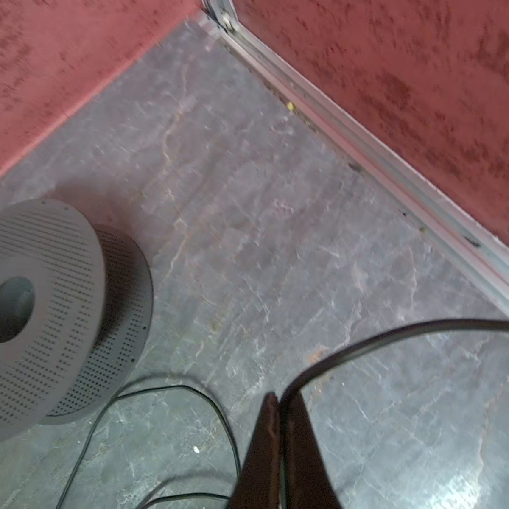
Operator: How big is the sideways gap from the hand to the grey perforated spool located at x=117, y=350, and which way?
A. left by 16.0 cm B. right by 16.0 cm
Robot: A
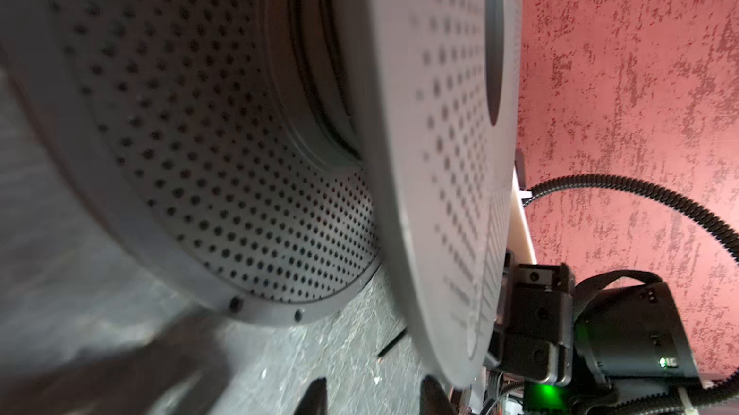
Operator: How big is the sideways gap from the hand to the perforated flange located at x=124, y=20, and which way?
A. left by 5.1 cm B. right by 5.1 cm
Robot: A
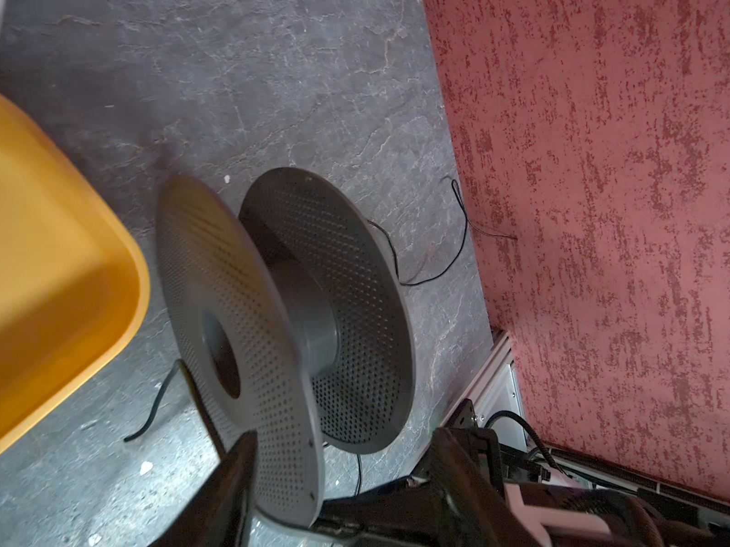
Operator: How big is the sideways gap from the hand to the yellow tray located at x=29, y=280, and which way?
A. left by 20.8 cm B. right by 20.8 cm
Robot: A
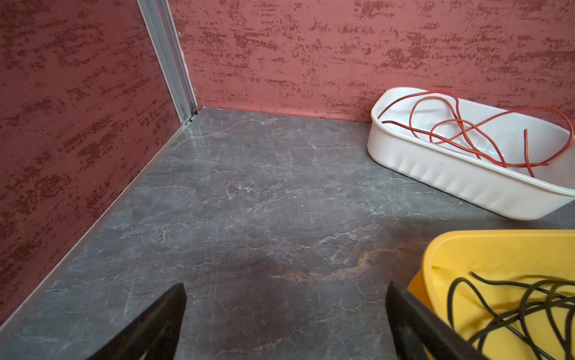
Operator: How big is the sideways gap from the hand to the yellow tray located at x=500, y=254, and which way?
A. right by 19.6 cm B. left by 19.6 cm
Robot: A
